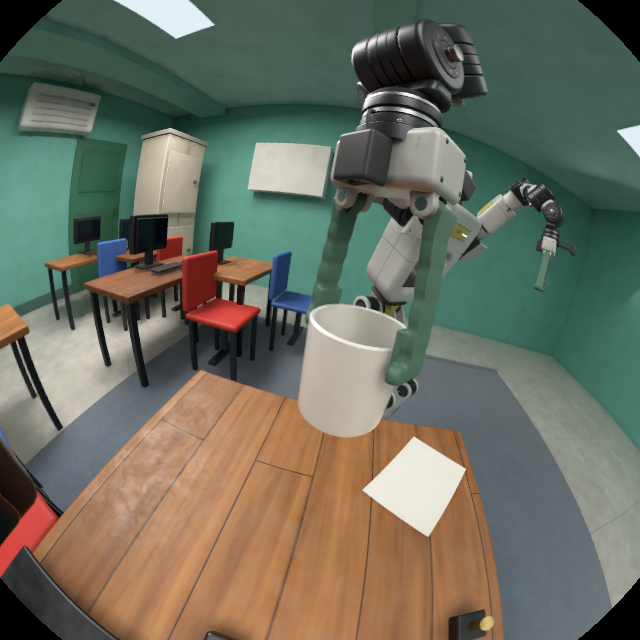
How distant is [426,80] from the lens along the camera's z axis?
10.4 centimetres

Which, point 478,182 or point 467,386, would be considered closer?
point 467,386

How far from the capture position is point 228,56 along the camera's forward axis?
1.549m

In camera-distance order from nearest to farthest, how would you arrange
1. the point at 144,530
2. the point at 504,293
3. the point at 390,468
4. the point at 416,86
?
1. the point at 416,86
2. the point at 144,530
3. the point at 390,468
4. the point at 504,293

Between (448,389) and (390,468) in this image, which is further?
(448,389)

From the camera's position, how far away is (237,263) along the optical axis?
2.288 metres

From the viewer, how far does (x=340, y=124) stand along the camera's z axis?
2.994 meters

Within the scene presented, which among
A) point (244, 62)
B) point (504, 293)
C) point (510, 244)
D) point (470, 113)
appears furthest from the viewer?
point (504, 293)

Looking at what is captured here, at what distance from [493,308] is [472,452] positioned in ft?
10.223

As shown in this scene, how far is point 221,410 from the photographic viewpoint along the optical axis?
58.0 centimetres

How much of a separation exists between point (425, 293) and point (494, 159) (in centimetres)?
453.9

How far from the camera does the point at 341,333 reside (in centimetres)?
25.3

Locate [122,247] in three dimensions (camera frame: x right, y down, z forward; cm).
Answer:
(-221.4, -81.3, 207.4)

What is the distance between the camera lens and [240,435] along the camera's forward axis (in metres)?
0.521

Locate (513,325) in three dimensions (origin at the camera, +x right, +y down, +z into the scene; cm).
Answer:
(353.9, 10.1, 356.7)

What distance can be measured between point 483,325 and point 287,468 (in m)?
4.372

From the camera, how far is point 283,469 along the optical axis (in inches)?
18.04

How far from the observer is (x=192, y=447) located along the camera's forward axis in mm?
450

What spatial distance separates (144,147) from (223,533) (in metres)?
3.968

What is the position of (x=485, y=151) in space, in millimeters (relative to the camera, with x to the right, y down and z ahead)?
(2645, -2693, 2678)

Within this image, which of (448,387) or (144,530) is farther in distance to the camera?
(448,387)

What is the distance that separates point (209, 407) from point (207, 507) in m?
0.285

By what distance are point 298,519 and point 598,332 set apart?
5.264 meters
